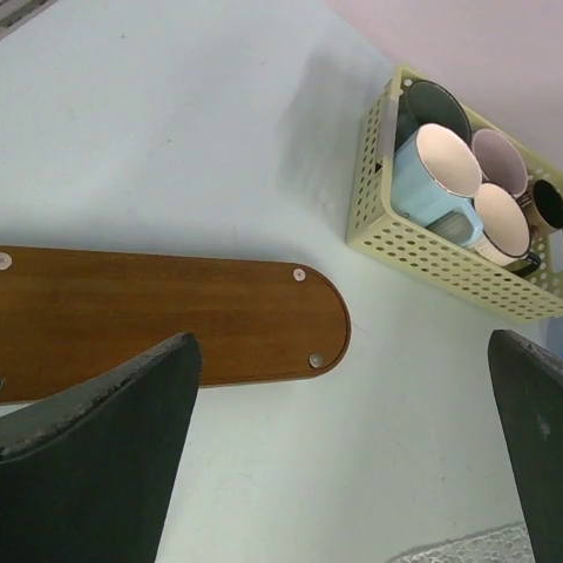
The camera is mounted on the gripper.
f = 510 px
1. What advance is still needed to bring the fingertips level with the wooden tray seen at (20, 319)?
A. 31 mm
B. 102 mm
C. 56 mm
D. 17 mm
B.
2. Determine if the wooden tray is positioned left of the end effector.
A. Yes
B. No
A.
